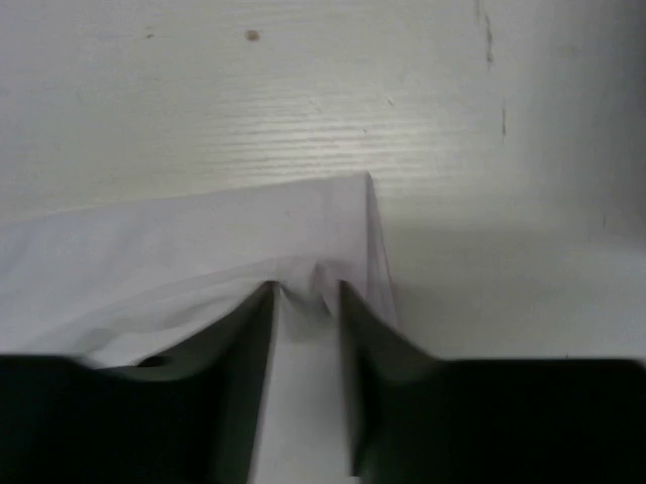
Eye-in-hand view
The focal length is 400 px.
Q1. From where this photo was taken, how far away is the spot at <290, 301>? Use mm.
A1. 205 millimetres

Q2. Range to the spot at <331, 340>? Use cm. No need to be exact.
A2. 20 centimetres

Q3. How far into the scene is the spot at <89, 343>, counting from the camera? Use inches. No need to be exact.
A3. 9 inches

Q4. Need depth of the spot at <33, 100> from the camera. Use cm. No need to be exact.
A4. 22 centimetres

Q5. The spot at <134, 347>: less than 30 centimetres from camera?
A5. Yep

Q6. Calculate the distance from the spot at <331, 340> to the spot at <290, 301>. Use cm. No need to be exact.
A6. 3 centimetres

